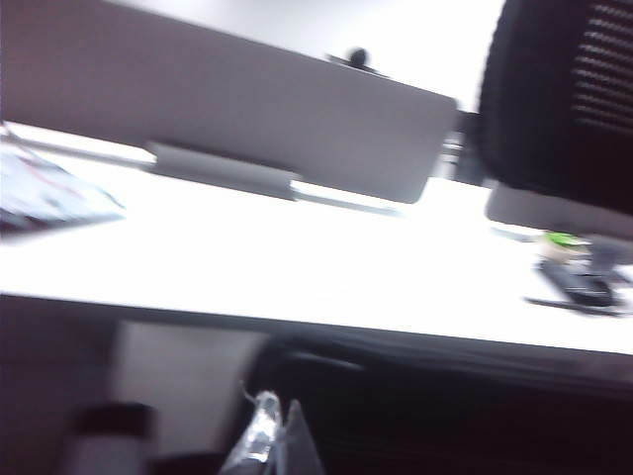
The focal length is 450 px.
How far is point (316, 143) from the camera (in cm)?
120.3
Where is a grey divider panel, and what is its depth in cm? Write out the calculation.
Location: (248, 110)
Edges: (209, 152), (234, 35)
Span in pixels = √((234 − 209)² + (152 − 35)²) = 120 px
Physical span ≈ 28.3 cm
Distance = focal length × physical span / span in pixels = 450 × 28.3 / 120 = 106.1 cm
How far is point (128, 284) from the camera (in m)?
0.57
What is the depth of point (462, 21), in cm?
243.0
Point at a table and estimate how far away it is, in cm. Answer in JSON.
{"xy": [298, 268], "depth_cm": 75.4}
